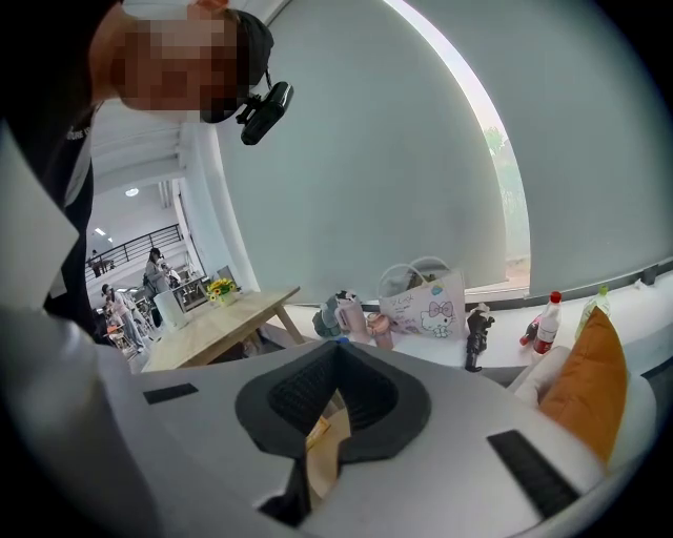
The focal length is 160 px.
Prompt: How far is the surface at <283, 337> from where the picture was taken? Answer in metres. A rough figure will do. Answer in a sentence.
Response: The range from the camera to the surface at <283, 337> is 1.19 metres.

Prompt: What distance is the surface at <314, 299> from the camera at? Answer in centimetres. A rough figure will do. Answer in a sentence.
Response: Measured from the camera, the surface at <314, 299> is 110 centimetres away.

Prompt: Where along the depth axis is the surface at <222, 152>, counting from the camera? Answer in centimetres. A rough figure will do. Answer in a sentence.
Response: Measured from the camera, the surface at <222, 152> is 113 centimetres away.

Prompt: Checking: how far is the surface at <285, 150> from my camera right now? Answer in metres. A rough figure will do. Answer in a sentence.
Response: Relative to the camera, the surface at <285, 150> sits at a depth of 0.76 metres.

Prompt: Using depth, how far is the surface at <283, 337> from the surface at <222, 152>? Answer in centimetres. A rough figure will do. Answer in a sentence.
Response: The straight-line distance between the surface at <283, 337> and the surface at <222, 152> is 179 centimetres.

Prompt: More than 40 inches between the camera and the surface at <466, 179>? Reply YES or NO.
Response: NO

